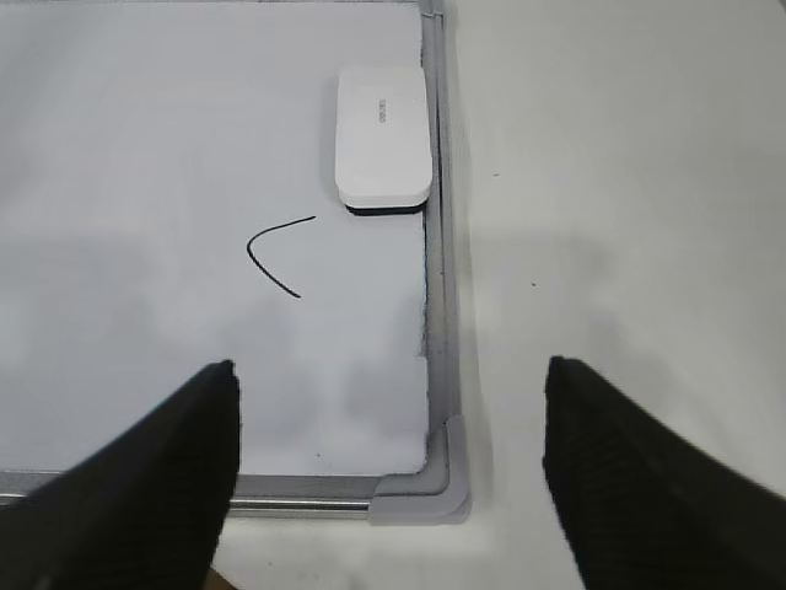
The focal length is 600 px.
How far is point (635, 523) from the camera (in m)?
0.08
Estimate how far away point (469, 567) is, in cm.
28.1
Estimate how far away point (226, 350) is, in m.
0.34
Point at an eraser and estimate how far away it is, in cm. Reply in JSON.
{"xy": [383, 135], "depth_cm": 39.1}
